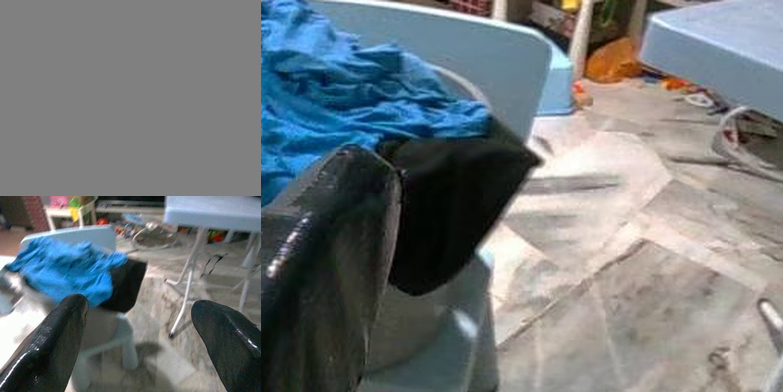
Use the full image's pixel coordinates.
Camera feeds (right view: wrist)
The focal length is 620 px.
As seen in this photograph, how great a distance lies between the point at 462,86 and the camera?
0.79 meters

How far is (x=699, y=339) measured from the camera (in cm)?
129.1

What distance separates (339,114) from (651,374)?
0.85m

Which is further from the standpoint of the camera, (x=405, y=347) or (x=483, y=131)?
(x=405, y=347)

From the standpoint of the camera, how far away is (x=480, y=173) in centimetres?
59.1

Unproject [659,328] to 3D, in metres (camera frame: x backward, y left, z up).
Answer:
(-1.309, -0.289, -0.278)

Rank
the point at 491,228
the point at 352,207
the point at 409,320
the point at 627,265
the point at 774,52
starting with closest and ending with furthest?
the point at 352,207 < the point at 774,52 < the point at 491,228 < the point at 409,320 < the point at 627,265

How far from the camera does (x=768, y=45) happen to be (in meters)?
0.54

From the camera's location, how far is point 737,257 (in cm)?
154.8

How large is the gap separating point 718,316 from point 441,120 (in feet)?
3.11

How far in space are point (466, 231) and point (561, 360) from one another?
681 mm

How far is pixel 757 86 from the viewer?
511 mm

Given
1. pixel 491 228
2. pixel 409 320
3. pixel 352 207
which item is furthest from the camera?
pixel 409 320

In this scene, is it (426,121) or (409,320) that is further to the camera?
(409,320)

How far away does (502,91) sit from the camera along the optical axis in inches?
34.17

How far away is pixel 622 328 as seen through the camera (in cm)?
129.8

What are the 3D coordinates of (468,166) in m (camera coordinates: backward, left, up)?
(-0.589, 0.051, 0.028)

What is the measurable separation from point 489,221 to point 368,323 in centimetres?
50.6

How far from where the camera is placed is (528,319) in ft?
4.24

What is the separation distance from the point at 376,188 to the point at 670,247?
1.52 m

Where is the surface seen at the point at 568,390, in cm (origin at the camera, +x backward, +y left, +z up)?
(-114.6, -8.3, -35.4)

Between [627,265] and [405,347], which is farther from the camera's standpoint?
[627,265]
